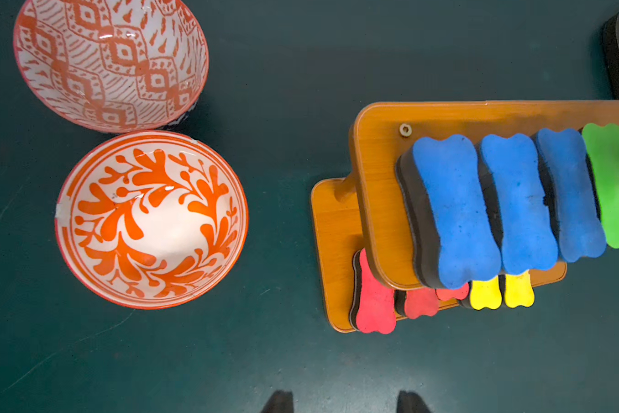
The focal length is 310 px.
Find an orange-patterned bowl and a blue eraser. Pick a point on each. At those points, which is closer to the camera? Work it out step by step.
Orange-patterned bowl: at (151, 206), depth ≈ 24.3 cm
Blue eraser: at (559, 145), depth ≈ 17.2 cm
Compare the depths: 17.2 < 24.3
Closer: blue eraser
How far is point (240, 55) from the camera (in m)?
0.30
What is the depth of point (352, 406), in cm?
28.1
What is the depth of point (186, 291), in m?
0.21
